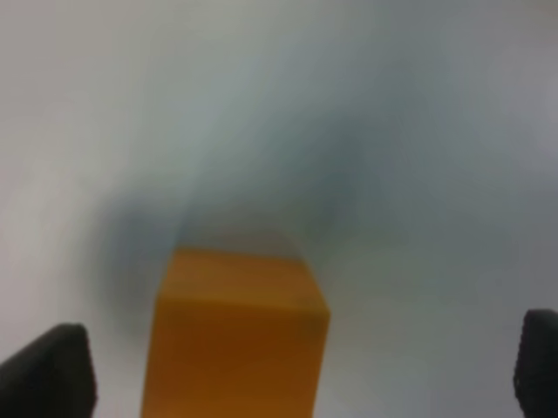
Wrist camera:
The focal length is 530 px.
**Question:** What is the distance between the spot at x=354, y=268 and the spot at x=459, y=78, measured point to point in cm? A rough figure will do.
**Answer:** around 7 cm

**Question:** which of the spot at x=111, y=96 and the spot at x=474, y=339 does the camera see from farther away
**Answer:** the spot at x=474, y=339

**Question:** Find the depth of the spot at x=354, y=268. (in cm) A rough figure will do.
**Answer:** around 18 cm

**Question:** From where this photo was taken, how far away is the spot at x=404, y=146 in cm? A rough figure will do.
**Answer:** around 17 cm

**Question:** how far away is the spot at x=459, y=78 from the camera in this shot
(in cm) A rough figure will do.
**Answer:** around 17 cm

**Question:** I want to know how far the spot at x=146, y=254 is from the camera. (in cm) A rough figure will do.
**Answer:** around 17 cm

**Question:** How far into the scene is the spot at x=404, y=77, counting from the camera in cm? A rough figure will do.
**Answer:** around 17 cm

